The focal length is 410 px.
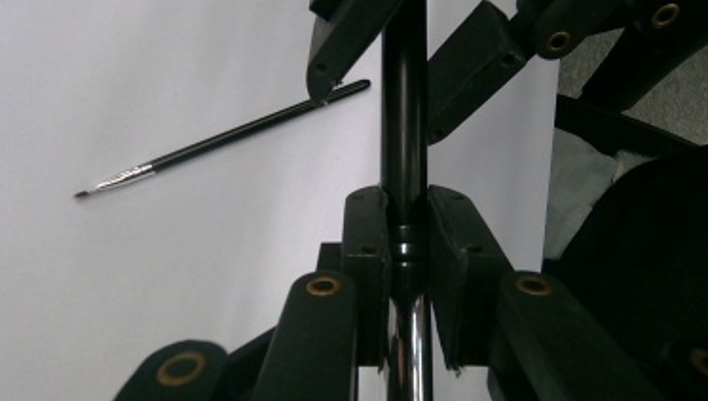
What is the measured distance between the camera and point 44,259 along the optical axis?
0.598 feet

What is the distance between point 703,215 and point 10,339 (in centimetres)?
39.1

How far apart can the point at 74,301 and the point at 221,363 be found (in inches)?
6.29

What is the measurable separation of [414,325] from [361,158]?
0.13 metres

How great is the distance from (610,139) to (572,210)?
21.3cm

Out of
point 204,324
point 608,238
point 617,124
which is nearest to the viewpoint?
point 204,324

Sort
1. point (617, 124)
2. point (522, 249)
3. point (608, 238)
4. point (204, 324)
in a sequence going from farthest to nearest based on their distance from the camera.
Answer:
point (617, 124) → point (608, 238) → point (522, 249) → point (204, 324)

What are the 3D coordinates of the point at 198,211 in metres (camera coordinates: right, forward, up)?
(-0.073, 0.194, -0.005)

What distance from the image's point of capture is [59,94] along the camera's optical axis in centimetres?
20.3

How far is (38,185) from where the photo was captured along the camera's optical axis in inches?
7.49

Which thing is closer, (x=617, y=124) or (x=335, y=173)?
(x=335, y=173)

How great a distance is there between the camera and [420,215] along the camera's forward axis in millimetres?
95

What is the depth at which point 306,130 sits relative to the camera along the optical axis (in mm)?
210

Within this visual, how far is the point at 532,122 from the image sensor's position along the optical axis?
225 millimetres

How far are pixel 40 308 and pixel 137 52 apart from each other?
129 millimetres

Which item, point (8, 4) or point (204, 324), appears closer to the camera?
point (204, 324)

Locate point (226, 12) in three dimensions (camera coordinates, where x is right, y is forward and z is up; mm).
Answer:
(-69, 224, 102)

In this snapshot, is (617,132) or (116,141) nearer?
(116,141)

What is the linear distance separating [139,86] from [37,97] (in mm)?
47

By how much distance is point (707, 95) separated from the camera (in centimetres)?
97.7

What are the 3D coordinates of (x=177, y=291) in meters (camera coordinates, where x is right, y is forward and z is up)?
(-0.078, 0.184, -0.040)

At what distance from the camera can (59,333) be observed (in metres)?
0.17

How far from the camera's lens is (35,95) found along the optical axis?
0.20m
